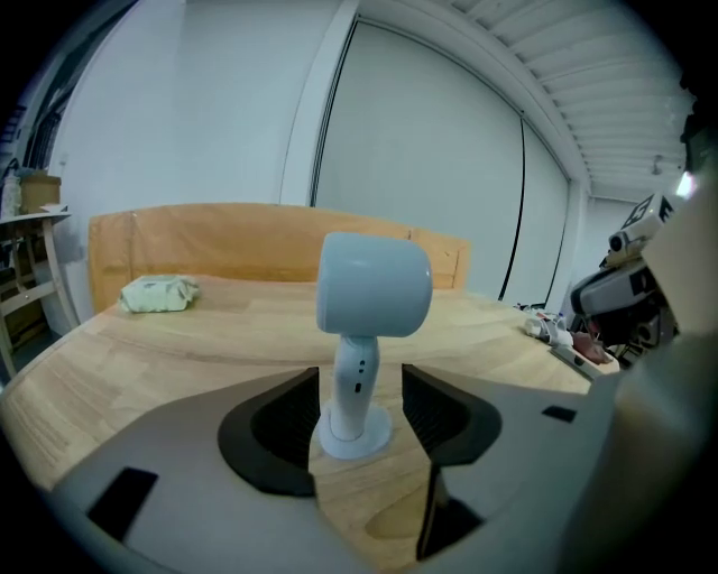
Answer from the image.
the upright fan at pixel (373,281) depth estimate - 7.3 cm
the surface at (466,348) depth estimate - 30.1 cm
the surface at (304,361) depth estimate - 22.4 cm
the surface at (244,192) depth estimate - 50.8 cm
the surface at (498,250) depth estimate - 118.4 cm
the surface at (478,315) depth estimate - 49.1 cm
Euclidean the upright fan at pixel (373,281)–the surface at (244,192) - 70.7 cm
